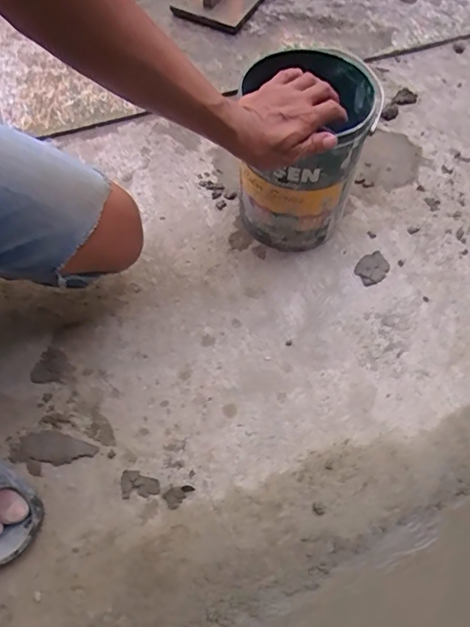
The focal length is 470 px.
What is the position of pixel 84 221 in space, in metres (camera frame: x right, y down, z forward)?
(-0.169, -0.103, 0.540)

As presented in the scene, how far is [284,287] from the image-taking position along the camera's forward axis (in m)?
0.704

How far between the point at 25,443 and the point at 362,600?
0.437 m

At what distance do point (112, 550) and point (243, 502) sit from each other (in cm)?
15.8

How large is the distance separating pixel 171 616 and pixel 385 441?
1.052 feet

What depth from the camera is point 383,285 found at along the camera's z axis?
2.312 ft

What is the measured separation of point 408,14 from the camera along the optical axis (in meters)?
1.000

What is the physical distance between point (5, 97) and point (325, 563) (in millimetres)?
916

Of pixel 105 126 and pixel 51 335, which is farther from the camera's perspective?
pixel 105 126

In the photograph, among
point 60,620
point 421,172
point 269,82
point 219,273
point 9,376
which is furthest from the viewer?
point 421,172

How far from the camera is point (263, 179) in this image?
630 mm

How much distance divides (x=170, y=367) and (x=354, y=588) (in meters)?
0.348

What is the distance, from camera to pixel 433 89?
0.917 metres

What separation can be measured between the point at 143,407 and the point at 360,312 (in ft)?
1.095

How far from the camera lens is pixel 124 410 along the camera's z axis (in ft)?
1.993

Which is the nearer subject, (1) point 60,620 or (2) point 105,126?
(1) point 60,620

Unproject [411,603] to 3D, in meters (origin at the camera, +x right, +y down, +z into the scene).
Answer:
(0.195, 0.322, 0.500)

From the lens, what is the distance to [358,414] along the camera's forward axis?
601 millimetres

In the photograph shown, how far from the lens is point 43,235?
1.719 feet

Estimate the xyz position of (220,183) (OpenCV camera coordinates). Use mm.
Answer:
(-24, -216, 795)

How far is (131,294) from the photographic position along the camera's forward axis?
69.2cm

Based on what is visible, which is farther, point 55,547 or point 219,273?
point 219,273

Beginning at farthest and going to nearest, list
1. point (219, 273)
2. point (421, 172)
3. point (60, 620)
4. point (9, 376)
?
point (421, 172) > point (219, 273) > point (9, 376) > point (60, 620)
